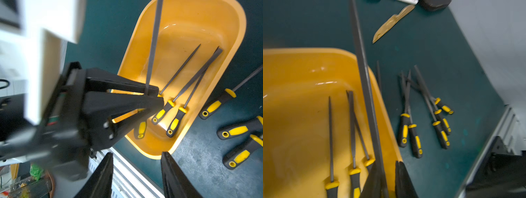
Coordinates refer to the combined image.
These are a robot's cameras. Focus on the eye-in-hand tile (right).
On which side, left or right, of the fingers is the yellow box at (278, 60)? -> Left
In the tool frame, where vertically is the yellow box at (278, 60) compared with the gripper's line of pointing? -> 6.9 cm up
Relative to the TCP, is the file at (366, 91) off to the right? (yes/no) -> No
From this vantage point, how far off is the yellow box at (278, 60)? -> Approximately 12.8 cm
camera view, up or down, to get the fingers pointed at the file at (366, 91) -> Up
